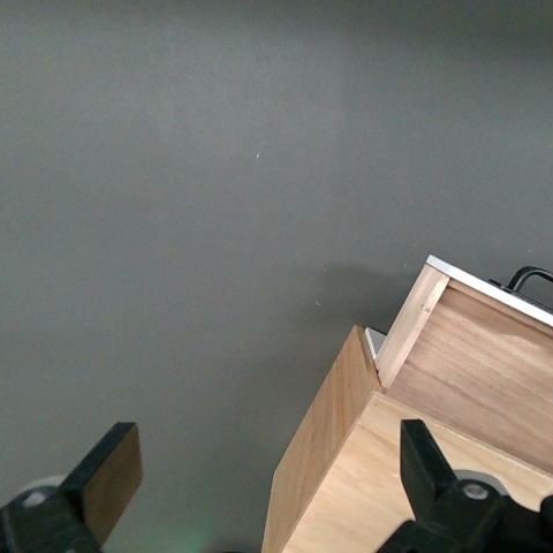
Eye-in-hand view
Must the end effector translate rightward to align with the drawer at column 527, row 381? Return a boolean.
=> True
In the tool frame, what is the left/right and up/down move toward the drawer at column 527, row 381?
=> Right by 25.3 cm, then down by 7.2 cm.
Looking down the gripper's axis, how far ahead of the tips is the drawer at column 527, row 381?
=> About 30.5 cm.
